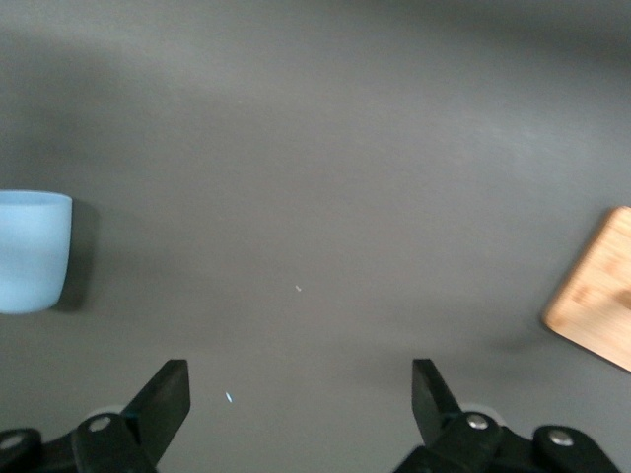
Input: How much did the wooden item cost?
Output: The photo doesn't show its price, so I can't tell.
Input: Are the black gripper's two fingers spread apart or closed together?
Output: Spread apart
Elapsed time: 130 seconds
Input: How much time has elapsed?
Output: The elapsed time is 130 seconds.
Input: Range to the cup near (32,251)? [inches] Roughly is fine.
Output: 14
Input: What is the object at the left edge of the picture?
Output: A light blue cup
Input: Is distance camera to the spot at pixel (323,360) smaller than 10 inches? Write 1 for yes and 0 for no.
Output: 0
